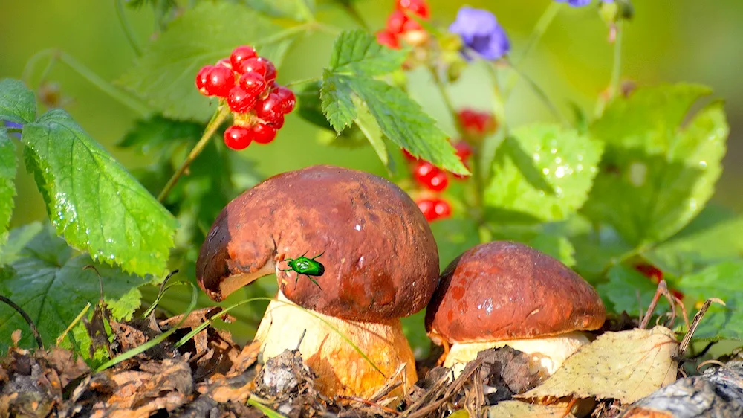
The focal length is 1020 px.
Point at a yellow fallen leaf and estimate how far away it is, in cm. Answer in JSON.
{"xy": [615, 367], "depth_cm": 27.9}
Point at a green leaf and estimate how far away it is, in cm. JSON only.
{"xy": [96, 197], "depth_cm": 27.1}
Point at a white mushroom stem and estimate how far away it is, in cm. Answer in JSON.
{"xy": [337, 349], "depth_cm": 28.3}
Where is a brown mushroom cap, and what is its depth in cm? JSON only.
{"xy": [334, 226], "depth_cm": 27.2}
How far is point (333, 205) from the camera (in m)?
0.276
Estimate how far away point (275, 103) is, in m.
0.296
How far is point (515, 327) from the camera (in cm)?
28.3
